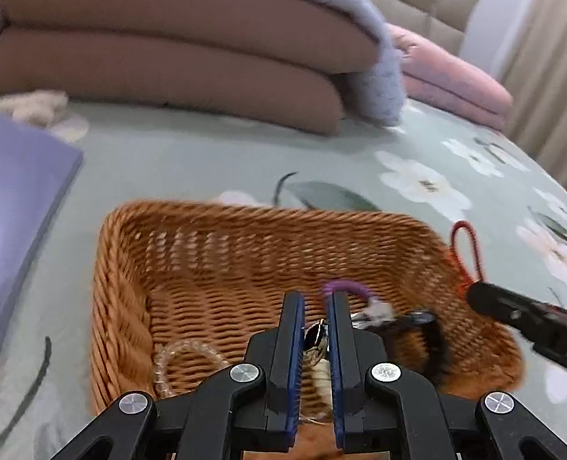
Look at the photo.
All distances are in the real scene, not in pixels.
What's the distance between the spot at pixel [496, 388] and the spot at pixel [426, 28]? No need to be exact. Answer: 1.89m.
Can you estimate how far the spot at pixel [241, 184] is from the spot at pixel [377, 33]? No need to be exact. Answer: 0.38m.
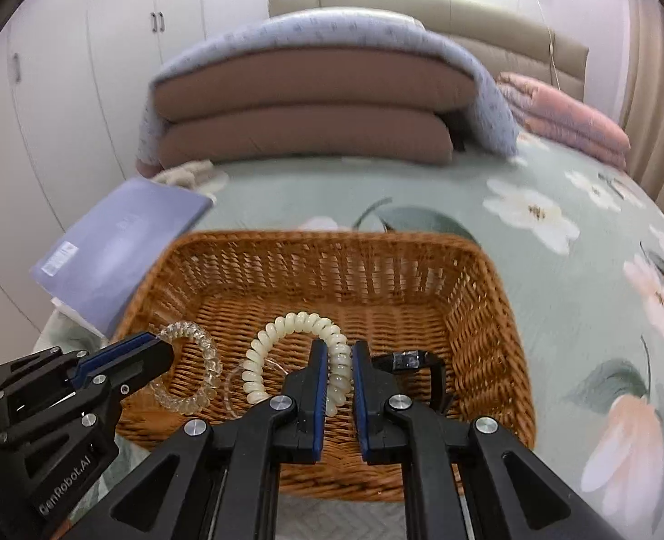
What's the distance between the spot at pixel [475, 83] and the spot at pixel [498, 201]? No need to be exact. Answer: 0.24m.
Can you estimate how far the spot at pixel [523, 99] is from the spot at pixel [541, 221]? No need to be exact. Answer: 0.86m.
